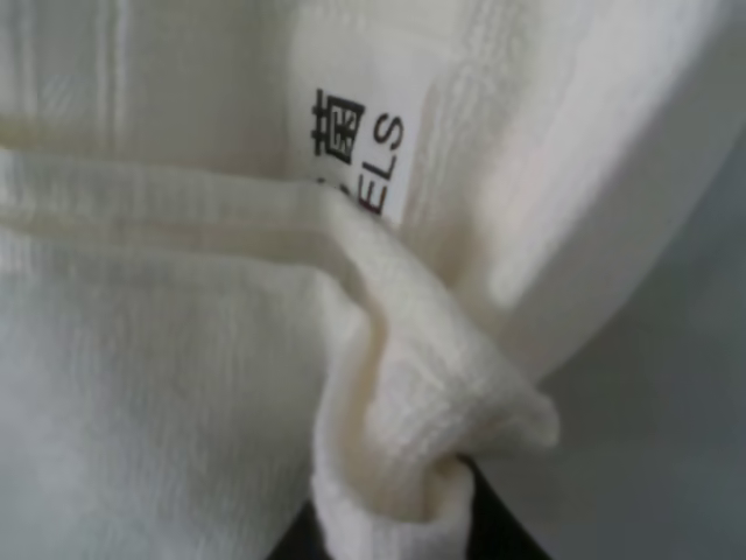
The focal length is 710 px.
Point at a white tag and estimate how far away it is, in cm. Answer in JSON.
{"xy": [361, 78], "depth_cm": 10.5}
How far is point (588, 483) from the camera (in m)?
0.138
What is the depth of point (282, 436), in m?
0.120
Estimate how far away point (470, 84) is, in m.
0.101
